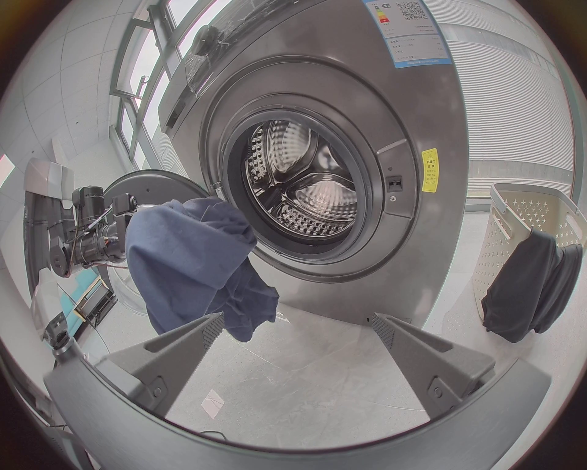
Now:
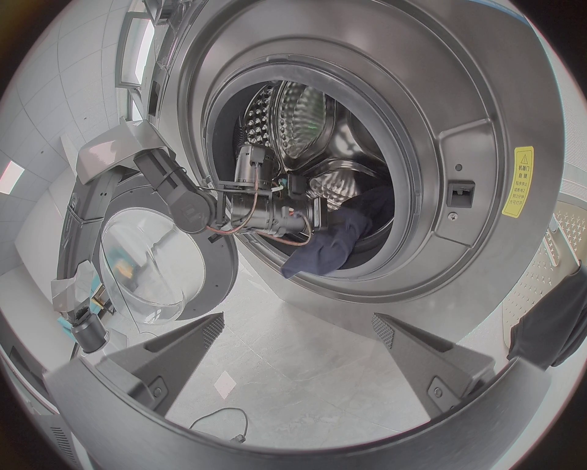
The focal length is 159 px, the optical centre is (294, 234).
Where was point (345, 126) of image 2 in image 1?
[326, 148]
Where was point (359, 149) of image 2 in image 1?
[337, 164]
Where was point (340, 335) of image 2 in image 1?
[328, 325]
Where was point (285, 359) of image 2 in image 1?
[279, 353]
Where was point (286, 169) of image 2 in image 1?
[276, 182]
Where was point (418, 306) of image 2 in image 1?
[387, 276]
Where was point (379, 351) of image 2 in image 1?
[365, 335]
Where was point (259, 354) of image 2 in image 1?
[254, 351]
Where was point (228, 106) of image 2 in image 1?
[246, 130]
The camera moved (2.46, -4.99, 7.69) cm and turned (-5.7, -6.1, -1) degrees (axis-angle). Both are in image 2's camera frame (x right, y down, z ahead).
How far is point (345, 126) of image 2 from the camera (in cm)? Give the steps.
Match in image 1: (326, 148)
Lens distortion: too large to triangulate
Estimated depth ~ 32.4 cm
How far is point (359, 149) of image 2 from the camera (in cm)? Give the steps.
Match in image 1: (337, 164)
Lens distortion: too large to triangulate
Estimated depth ~ 34.8 cm
